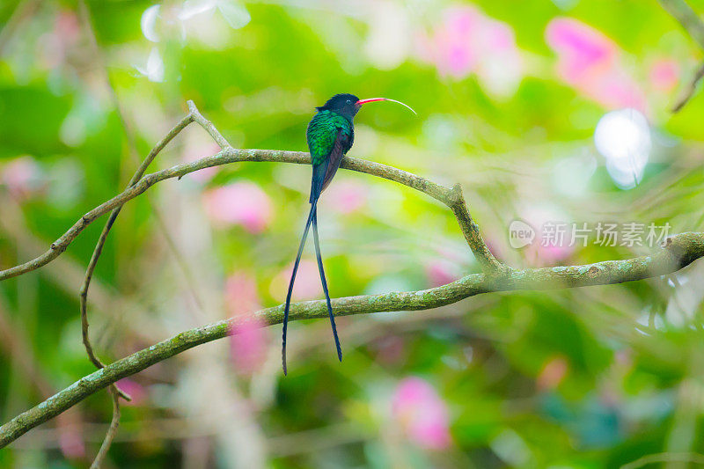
what's the real distance the thin twig at (106, 233) to the hummingbird at (326, 164)
A: 101 mm
B: 171 mm
C: 292 mm
B
Farther one, the surface at (326, 134) or the surface at (342, 307)?
A: the surface at (326, 134)
B: the surface at (342, 307)
A
The surface at (326, 134) and the surface at (342, 307): distance?
A: 171 mm
B: 55 mm
C: 97 mm
A
What distance is the hummingbird at (326, 164) from the camera at?
A: 1072 mm
B: 736 mm
B
